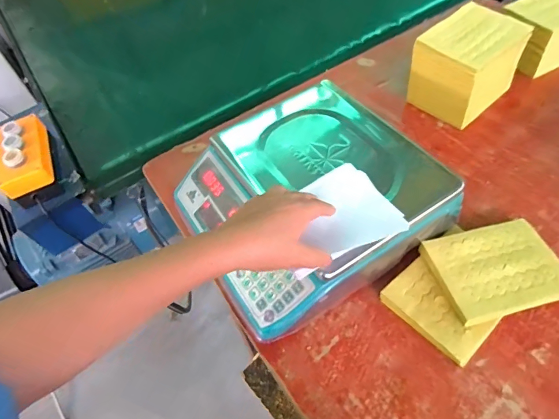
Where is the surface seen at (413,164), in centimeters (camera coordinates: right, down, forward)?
(18.1, -6.1, 53.0)

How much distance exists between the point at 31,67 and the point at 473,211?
998mm

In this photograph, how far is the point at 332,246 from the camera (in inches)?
17.48

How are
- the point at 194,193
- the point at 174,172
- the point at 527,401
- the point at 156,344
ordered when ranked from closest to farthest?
the point at 527,401
the point at 194,193
the point at 174,172
the point at 156,344

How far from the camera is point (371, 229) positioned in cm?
46.3

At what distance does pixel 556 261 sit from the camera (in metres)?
0.506

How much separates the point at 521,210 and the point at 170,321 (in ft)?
3.783

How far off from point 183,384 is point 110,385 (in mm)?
230

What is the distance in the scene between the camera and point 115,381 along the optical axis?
1.289m

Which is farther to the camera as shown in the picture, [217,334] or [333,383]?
[217,334]

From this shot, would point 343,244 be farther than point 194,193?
No

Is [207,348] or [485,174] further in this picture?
[207,348]

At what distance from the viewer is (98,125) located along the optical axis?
0.777 m

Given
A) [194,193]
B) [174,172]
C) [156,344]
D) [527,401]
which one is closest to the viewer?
[527,401]

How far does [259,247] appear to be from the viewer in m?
0.372

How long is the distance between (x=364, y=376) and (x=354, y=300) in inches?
3.79

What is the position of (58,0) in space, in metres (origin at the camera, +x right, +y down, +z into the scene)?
(-0.732, -0.692, 1.319)

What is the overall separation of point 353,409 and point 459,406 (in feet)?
0.389

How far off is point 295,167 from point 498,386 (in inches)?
14.20

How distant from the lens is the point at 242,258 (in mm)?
366

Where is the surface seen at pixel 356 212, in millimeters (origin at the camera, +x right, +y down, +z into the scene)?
(93, 4, 475)

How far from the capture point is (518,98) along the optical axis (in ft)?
2.396

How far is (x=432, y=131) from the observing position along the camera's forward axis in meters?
0.704
